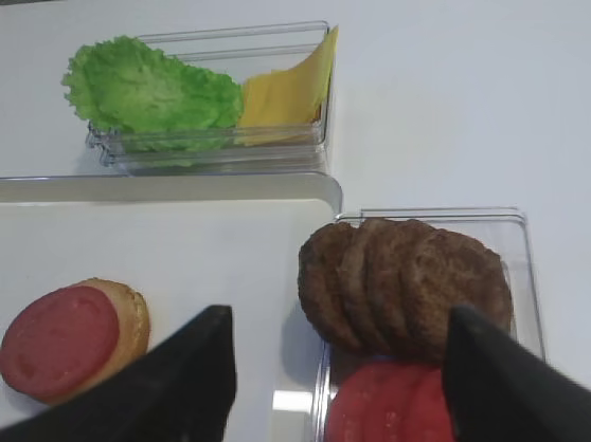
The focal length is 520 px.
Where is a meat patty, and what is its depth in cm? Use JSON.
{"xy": [321, 254], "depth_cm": 32.1}
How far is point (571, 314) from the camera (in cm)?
36.0
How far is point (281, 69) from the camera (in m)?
0.541
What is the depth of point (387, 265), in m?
0.314
